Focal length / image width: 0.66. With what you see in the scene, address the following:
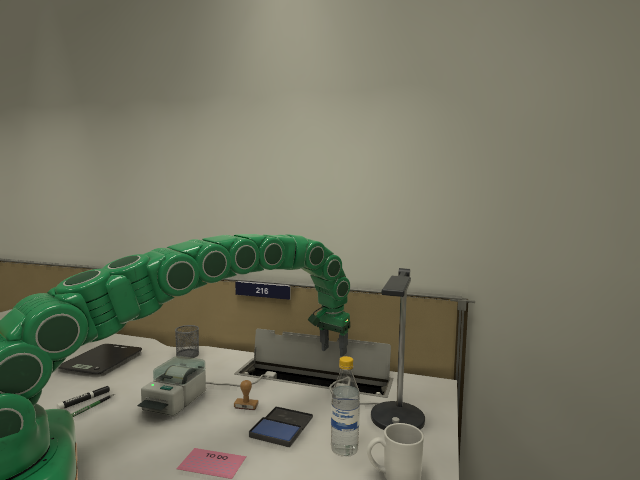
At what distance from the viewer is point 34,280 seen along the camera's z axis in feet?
6.14

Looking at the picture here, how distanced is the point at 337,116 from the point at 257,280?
643mm

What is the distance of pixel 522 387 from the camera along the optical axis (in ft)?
4.48

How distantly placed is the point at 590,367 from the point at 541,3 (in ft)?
3.56

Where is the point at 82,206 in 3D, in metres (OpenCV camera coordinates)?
(-0.998, -0.141, 1.804)

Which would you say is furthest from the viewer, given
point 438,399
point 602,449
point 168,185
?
point 168,185

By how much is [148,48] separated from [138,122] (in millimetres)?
278

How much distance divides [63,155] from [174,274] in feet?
4.18

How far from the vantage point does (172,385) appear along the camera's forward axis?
114.2 centimetres

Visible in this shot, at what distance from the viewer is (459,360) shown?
1.37 m

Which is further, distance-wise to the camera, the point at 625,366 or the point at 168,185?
the point at 168,185

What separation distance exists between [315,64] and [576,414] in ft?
4.58

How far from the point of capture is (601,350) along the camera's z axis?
1.29 metres

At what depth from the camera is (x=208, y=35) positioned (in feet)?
5.08

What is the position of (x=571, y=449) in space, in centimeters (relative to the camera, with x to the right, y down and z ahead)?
(78.7, 65.6, 134.4)

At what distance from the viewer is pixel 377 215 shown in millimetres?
1441

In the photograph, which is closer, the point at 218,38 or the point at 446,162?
the point at 446,162

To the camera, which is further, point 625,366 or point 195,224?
point 195,224

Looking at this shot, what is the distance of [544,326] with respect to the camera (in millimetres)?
1327

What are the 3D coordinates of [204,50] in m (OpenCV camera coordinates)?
(-0.420, -0.688, 1.560)

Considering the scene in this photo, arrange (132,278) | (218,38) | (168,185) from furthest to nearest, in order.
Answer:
1. (168,185)
2. (218,38)
3. (132,278)

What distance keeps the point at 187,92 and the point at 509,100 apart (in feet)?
3.65

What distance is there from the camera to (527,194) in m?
1.30
